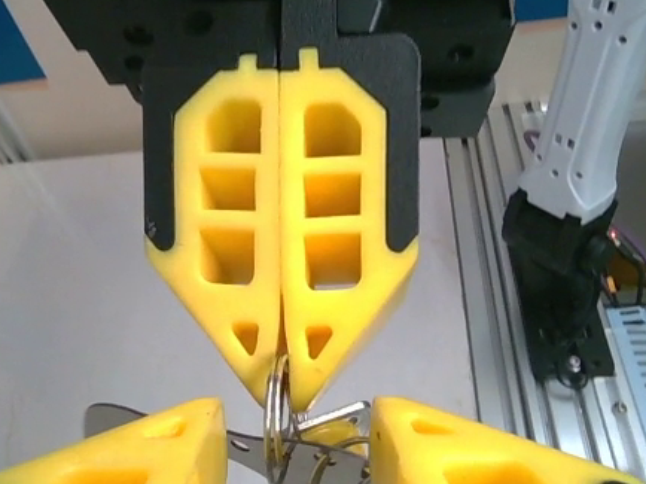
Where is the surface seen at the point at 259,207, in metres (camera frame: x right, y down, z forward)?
(-0.012, -0.006, 0.106)

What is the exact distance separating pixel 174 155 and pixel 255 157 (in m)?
0.015

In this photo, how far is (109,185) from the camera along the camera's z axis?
2.769 ft

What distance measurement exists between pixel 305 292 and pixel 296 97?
3.5cm

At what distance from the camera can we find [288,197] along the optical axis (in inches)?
4.14

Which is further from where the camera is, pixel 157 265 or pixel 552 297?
pixel 552 297

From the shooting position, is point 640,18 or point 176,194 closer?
point 176,194

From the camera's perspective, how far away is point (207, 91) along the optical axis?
4.19 inches

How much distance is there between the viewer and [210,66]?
10.7cm

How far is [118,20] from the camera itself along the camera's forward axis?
11.9 cm

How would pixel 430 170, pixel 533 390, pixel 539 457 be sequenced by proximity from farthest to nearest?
pixel 430 170, pixel 533 390, pixel 539 457

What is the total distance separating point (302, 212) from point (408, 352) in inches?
20.31

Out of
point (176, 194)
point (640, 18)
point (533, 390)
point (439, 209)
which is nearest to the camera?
point (176, 194)

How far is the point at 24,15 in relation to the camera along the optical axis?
2.470 ft

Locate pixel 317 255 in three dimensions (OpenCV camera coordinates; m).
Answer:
(-0.001, 0.002, 0.110)

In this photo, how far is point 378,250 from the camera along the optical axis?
106 millimetres

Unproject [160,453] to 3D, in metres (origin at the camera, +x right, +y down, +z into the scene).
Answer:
(-0.021, 0.027, 0.074)

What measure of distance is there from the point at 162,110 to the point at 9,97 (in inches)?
35.58

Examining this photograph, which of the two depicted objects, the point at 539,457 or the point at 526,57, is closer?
the point at 539,457

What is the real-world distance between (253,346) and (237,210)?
0.026 m

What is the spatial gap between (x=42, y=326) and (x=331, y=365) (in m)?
0.683

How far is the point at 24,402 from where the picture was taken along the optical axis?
628mm

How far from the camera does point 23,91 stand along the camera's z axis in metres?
0.853
